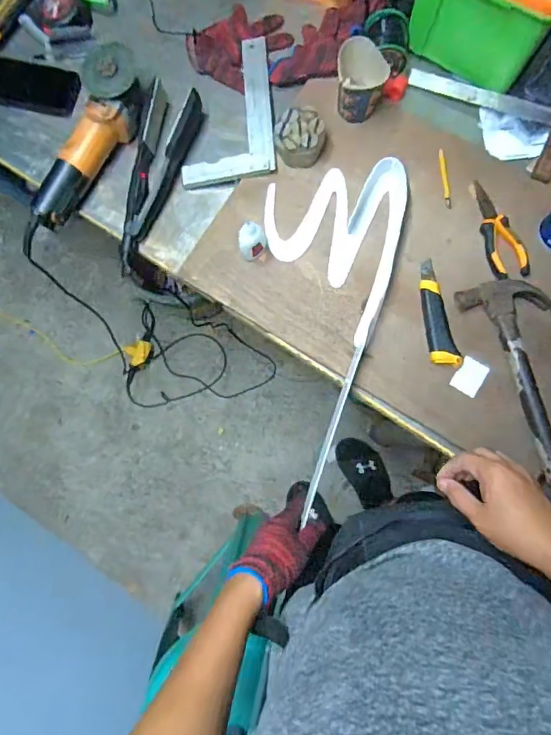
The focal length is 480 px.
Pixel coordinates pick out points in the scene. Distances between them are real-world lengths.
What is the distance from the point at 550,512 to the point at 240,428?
3.544 feet

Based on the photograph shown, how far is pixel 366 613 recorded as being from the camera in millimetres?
370

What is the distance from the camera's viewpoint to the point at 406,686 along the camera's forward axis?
0.29 metres

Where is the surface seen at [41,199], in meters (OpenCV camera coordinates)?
(-0.361, -0.259, 0.735)

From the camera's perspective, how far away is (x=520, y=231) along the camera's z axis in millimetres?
768

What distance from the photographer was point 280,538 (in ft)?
1.94

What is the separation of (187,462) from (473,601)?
114.5 cm

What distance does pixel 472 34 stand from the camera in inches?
27.13

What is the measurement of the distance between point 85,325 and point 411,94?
1.13 m

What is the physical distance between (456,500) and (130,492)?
1.07m

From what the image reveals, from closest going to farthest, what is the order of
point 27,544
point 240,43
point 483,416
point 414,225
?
point 483,416, point 414,225, point 240,43, point 27,544

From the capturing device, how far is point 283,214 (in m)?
0.74

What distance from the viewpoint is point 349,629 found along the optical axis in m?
0.36

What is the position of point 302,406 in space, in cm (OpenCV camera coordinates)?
(8.3, 12.1, 146.2)

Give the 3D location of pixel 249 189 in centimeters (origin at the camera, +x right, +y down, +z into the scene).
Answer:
(-4.0, -27.7, 73.9)

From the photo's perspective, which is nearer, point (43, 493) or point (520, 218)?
point (520, 218)

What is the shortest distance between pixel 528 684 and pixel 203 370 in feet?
4.15

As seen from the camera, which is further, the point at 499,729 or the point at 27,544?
the point at 27,544

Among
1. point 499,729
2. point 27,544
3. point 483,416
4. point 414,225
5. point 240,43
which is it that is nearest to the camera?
point 499,729

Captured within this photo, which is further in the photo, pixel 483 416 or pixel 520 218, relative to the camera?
pixel 520 218

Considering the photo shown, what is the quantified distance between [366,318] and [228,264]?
0.22m

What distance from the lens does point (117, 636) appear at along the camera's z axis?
1379 millimetres

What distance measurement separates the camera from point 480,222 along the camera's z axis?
2.338ft
